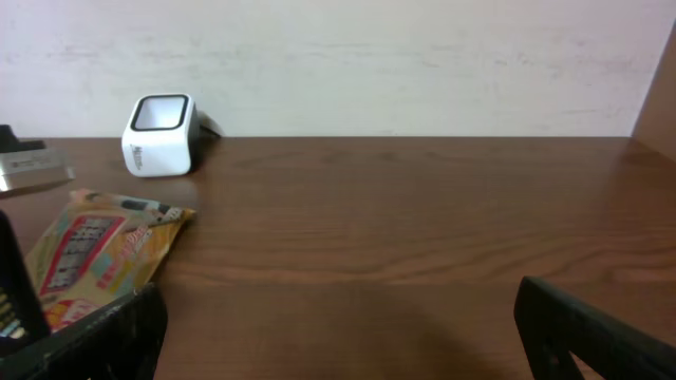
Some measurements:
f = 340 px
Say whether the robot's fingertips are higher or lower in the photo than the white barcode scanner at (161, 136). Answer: lower
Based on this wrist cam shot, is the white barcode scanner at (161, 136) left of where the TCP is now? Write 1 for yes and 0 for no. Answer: 1
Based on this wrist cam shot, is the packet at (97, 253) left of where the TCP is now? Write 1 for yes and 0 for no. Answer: 1
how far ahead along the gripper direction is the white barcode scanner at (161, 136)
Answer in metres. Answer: 0.37
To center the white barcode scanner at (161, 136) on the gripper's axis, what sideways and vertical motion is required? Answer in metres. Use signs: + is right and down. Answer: (-0.24, 0.06)
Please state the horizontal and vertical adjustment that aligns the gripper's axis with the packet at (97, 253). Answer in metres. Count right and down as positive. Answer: (-0.22, 0.11)
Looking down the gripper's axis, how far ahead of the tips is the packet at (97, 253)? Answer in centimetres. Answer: 19
